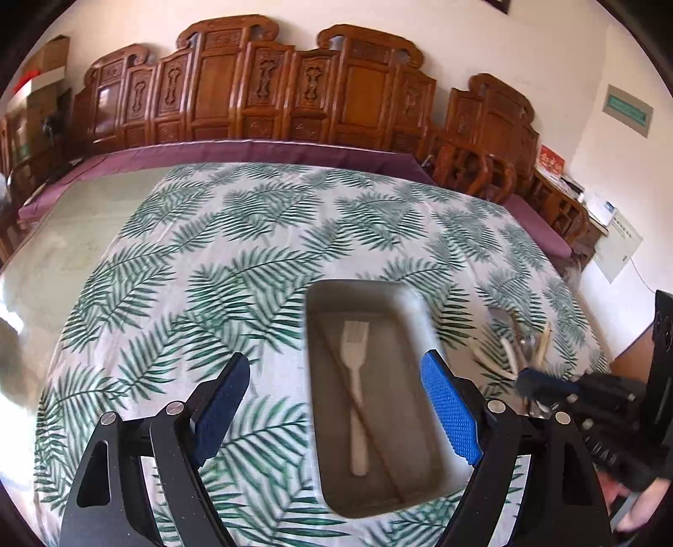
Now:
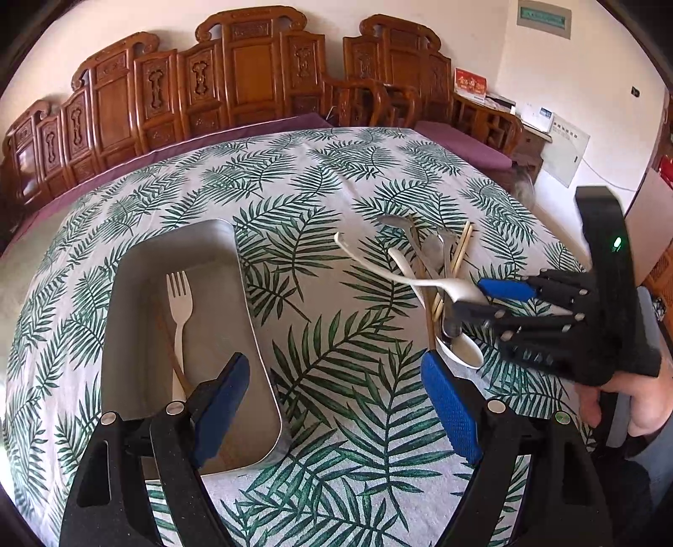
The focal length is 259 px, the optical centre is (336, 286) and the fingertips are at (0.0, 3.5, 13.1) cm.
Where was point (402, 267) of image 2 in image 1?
[510, 356]
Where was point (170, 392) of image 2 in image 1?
[347, 432]
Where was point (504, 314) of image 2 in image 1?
[576, 400]
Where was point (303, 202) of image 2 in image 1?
[440, 273]
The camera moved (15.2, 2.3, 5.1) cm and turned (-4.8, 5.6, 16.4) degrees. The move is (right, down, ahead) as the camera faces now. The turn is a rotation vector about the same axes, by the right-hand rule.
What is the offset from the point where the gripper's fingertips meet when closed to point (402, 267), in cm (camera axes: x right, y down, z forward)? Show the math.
In image 1: (510, 356)
Lens distortion: too large to triangulate
Depth ≈ 25.6 cm
Right of the camera ≈ 6.7 cm
Down from the camera ≈ -1.9 cm
Offset = (right, down, depth) - fingertips = (6.7, -1.9, 25.6) - (0.0, 3.5, 13.1) = (6.7, -5.4, 12.5) cm
Between the fingers? no
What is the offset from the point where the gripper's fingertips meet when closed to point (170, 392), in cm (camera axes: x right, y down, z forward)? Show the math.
In image 1: (347, 432)
Lens distortion: too large to triangulate
Depth ≈ 16.4 cm
Right of the camera ≈ -13.3 cm
Down from the camera ≈ 8.5 cm
Offset = (right, down, depth) - fingertips = (-13.3, 8.5, 16.4) - (0.0, 3.5, 13.1) = (-13.3, 5.0, 3.3) cm
Between the fingers? no
